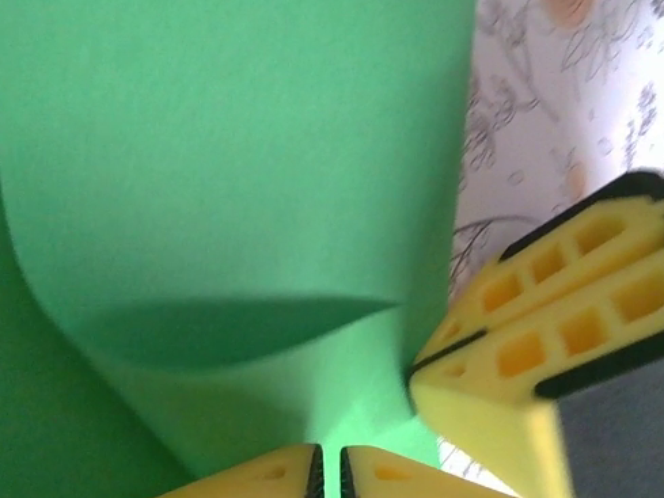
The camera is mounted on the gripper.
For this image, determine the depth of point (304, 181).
10.2 cm

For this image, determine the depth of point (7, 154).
6.9 cm

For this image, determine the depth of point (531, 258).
12.3 cm

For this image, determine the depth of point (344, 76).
10.7 cm

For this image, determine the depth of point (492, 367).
10.3 cm

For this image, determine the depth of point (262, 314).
9.7 cm

